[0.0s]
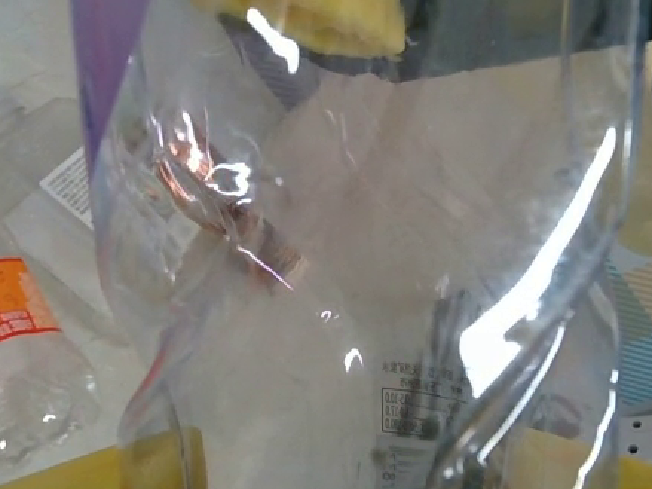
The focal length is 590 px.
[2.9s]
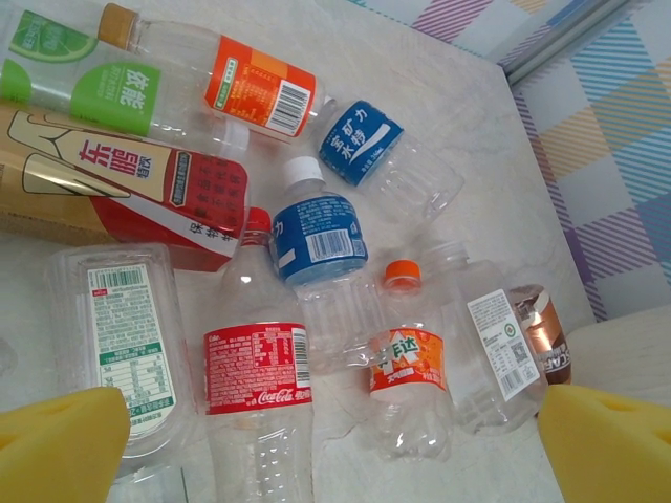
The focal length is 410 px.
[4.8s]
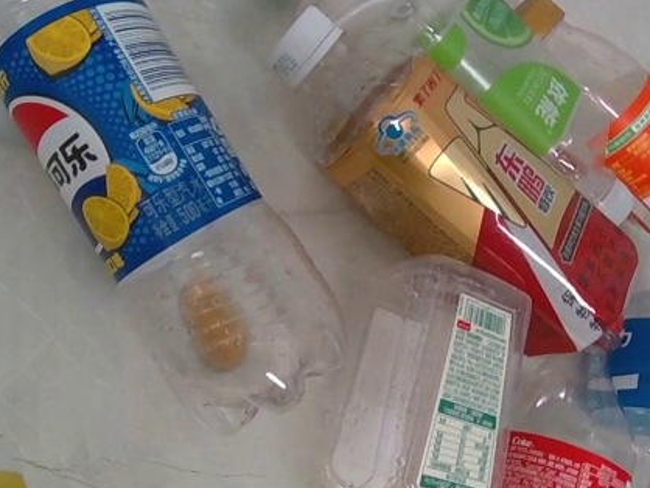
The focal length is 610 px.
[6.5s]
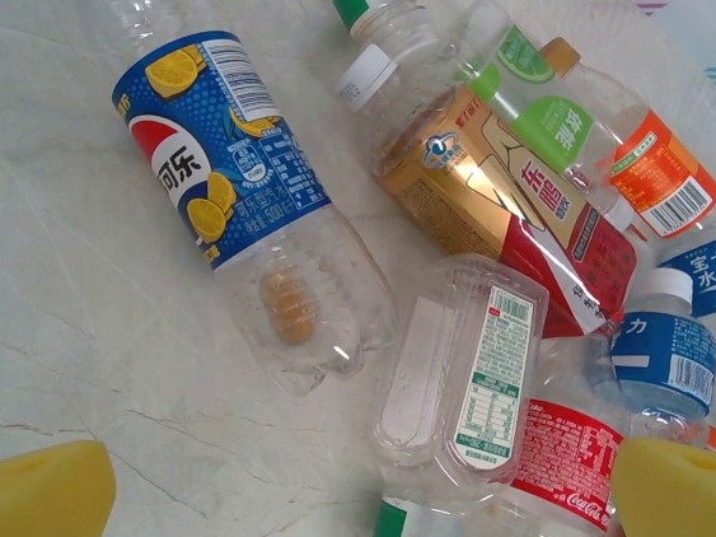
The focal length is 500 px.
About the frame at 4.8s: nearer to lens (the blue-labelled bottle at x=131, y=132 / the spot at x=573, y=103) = blue-labelled bottle at x=131, y=132
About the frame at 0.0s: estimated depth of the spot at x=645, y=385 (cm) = 70
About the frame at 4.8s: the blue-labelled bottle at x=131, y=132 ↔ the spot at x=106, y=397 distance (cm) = 10
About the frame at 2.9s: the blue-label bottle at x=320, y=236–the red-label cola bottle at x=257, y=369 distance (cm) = 10
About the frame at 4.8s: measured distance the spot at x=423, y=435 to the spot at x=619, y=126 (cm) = 21
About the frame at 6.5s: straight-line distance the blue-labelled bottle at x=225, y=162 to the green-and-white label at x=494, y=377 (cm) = 14
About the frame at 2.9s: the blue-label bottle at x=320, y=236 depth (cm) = 27
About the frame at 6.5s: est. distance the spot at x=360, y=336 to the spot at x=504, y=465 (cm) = 9
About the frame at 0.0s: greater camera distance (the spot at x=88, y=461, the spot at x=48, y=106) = spot at x=48, y=106
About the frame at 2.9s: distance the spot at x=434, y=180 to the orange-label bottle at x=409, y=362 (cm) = 15
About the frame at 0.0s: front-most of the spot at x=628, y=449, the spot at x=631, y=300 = spot at x=628, y=449
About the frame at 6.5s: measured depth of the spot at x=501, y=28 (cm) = 27
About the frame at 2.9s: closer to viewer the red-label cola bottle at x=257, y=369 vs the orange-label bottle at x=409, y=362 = red-label cola bottle
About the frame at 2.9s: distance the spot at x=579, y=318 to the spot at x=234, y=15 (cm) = 55
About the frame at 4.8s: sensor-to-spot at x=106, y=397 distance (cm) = 21
